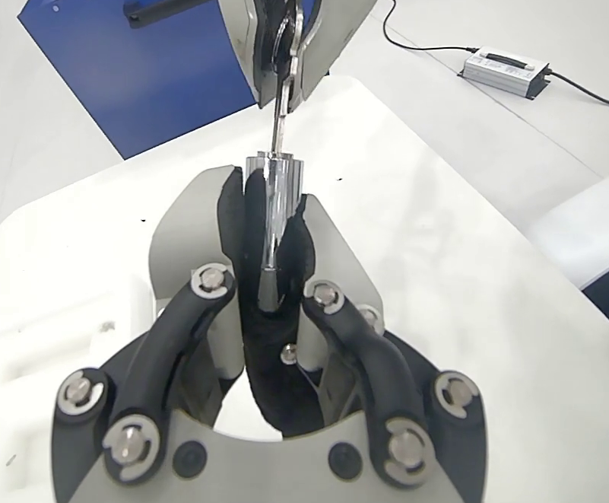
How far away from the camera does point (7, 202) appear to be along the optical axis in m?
1.488

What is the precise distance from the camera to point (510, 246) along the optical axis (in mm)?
351

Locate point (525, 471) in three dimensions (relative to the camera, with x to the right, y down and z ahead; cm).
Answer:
(14.8, 14.7, 26.5)

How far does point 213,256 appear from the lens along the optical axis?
88mm

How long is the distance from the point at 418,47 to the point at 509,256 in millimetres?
1602

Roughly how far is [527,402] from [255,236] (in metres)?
0.275

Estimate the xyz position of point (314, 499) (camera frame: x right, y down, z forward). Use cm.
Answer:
(0.1, 3.8, 5.9)

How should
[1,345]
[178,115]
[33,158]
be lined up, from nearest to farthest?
[1,345] → [178,115] → [33,158]

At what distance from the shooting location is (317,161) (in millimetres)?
456

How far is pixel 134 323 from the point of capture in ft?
1.132

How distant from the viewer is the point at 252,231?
109 mm

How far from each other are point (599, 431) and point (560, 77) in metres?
1.492

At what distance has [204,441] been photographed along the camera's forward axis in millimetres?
64

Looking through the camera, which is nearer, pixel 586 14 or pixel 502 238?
pixel 502 238

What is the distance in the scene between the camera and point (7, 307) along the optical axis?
41.7cm

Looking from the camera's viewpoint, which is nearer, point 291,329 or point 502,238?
point 291,329

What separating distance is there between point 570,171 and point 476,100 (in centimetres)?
42.8

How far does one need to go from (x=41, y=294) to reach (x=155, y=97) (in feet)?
1.114

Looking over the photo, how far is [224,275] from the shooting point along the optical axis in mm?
85

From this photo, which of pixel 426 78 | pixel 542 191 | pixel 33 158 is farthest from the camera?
pixel 33 158

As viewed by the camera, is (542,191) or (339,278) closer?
(339,278)

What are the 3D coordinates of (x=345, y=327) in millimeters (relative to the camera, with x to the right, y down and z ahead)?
(9, 16, 82)
